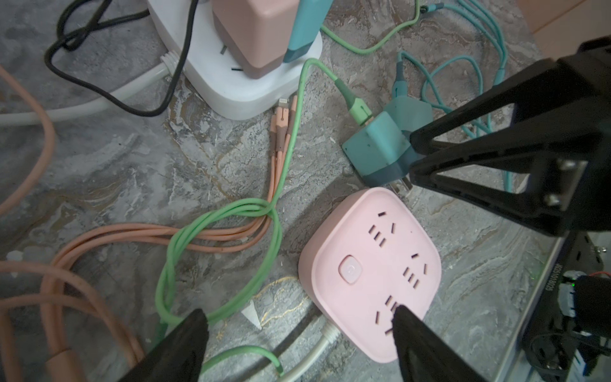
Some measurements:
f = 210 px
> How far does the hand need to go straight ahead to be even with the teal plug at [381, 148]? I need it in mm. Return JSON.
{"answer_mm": 94}
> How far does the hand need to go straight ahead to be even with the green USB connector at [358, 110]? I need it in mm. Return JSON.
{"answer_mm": 109}
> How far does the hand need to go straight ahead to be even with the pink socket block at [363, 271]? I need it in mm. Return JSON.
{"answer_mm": 50}
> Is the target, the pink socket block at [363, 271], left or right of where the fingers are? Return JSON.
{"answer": "right"}
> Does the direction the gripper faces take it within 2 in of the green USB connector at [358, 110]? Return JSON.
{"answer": false}
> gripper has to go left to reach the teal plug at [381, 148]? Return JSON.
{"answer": false}
